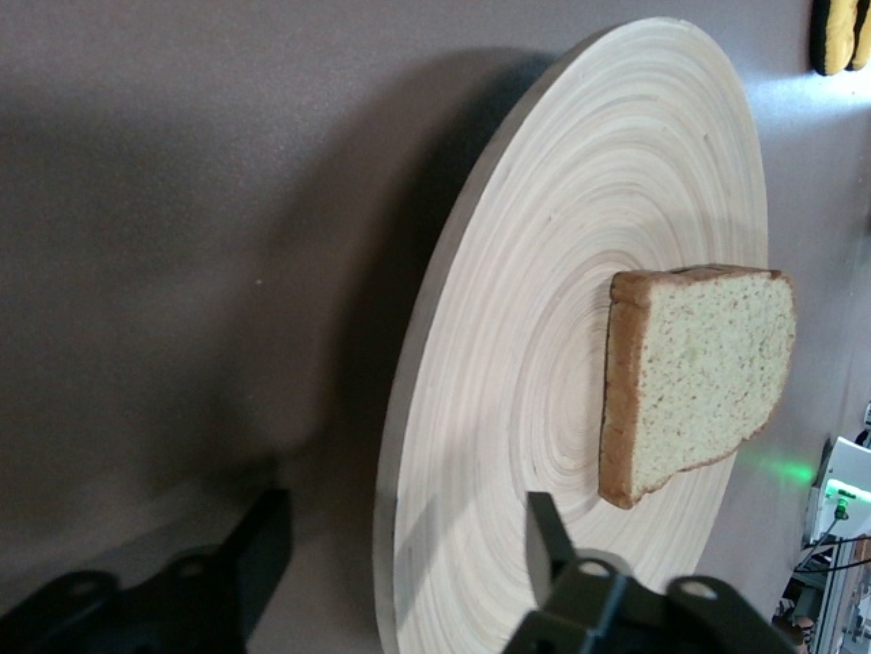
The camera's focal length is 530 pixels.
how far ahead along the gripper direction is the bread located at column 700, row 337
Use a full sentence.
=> In the gripper's forward direction, the gap from the tips to the bread located at column 700, row 337 measures 10.7 centimetres.
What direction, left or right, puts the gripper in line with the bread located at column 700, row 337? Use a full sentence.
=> Compared with the jaws, the bread located at column 700, row 337 is off to the right.
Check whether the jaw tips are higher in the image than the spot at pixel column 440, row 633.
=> Yes.
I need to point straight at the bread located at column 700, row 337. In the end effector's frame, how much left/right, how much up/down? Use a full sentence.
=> Aligning the claw with the bread located at column 700, row 337 in the gripper's frame takes 14.2 centimetres right and 5.1 centimetres up.
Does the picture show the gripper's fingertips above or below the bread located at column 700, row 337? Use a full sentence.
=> In the picture, the gripper's fingertips are below the bread located at column 700, row 337.
